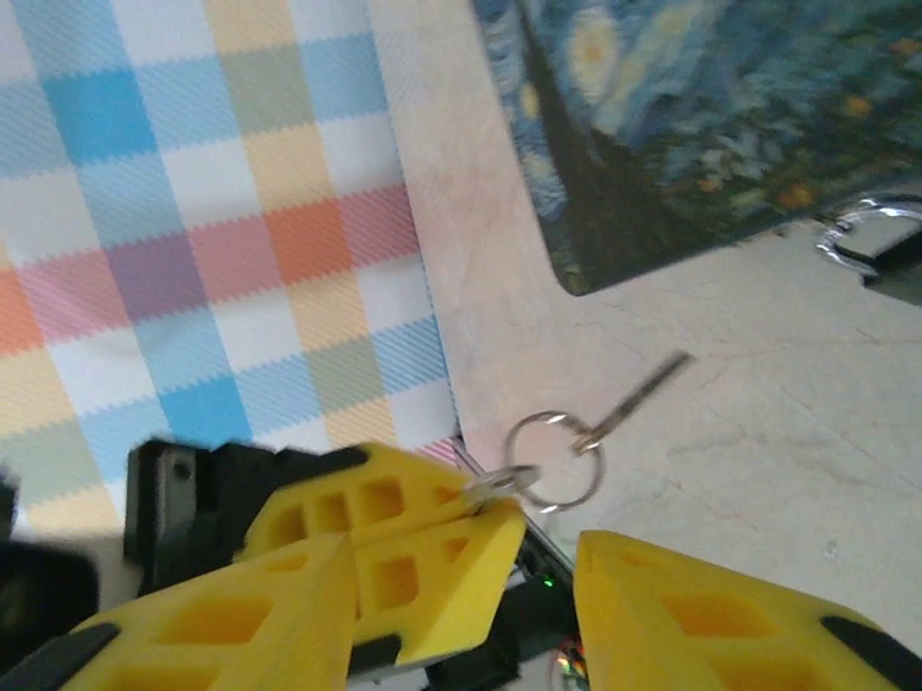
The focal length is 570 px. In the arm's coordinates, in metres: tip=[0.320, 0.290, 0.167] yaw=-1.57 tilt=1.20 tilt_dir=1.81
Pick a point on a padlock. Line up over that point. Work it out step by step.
Padlock: pixel (891, 272)
Spot straight below the gripper: right of the picture
Gap right in the picture: about -0.026 m
Gap up in the picture: about 0.011 m
Picture right, in the arm's axes = (cos(yaw), sin(yaw)) = (cos(-1.57), sin(-1.57)) = (0.001, -1.000)
Picture up, in the arm's axes = (-sin(yaw), cos(yaw)) = (1.000, 0.001)
Move = gap right * picture right + gap up * picture up = -0.026 * (0.001, -1.000) + 0.011 * (1.000, 0.001) = (0.011, 0.026) m
Goal = tip + move = (0.320, 0.290) + (0.011, 0.026) = (0.331, 0.316) m
Length of the move = sqrt(0.011^2 + 0.026^2) = 0.028 m
Lined up before the move (within 0.02 m)? 0.028 >= 0.02, so no
